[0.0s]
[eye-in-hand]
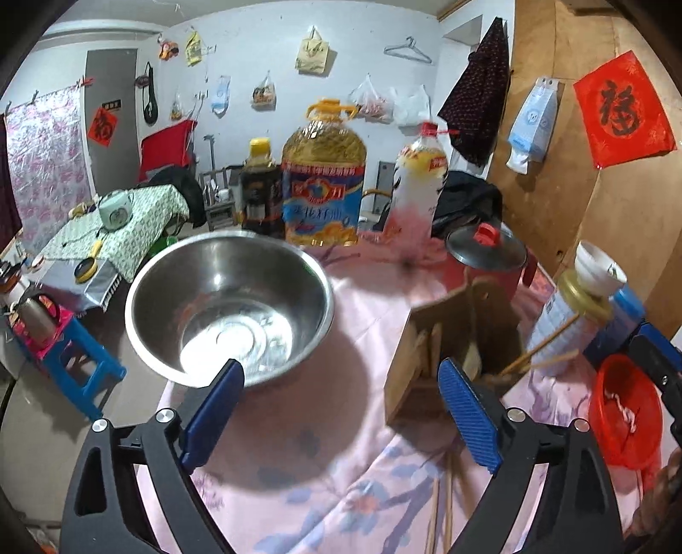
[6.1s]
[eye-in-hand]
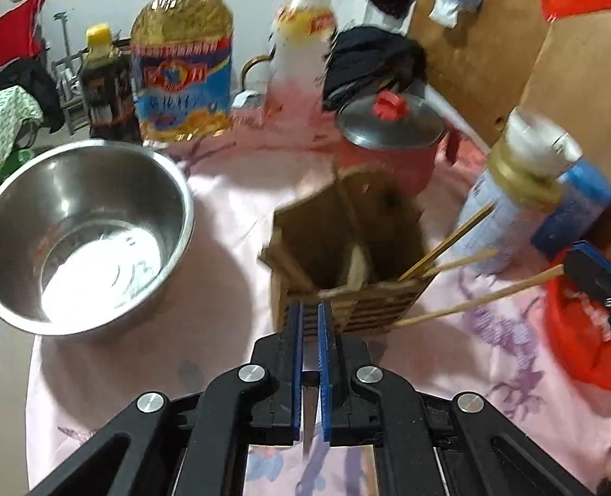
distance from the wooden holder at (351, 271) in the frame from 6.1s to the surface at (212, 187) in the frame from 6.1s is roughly 11.8 inches
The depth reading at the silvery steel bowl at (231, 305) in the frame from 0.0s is 16.5 inches.
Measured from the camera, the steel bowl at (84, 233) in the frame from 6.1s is 15.2 inches away.
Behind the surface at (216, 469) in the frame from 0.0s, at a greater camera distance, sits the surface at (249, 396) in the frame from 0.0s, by 3.3 inches.
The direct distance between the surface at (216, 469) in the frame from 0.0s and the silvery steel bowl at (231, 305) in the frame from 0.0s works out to 10.5 inches.
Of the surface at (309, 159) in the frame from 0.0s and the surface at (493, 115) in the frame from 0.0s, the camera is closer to the surface at (309, 159) in the frame from 0.0s.
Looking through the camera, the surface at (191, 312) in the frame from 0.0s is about 14.7 inches away.
